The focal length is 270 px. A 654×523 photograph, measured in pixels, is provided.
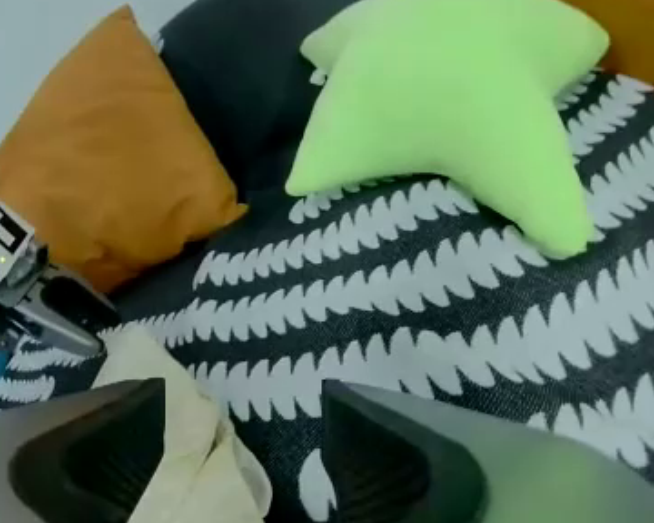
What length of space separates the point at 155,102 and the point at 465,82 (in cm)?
34.3

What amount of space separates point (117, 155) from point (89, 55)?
0.17m

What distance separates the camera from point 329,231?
269mm

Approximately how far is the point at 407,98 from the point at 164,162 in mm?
279

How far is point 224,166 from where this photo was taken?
40.3cm

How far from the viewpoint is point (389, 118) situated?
20.1cm

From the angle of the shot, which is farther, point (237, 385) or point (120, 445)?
point (237, 385)

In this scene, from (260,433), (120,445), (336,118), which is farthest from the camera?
(336,118)

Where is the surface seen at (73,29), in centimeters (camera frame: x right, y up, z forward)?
(-42.0, 43.1, 25.4)

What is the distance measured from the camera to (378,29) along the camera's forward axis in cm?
21.0

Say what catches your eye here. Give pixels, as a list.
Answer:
- shorts (184, 511)

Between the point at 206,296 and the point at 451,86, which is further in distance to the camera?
the point at 206,296

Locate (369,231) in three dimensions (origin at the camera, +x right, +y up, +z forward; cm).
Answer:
(3.7, 2.6, 24.6)

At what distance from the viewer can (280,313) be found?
0.23 m

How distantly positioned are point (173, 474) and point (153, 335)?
0.561ft

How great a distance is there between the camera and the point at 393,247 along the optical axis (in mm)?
227

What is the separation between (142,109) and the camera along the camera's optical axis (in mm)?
269

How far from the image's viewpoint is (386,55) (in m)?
0.20
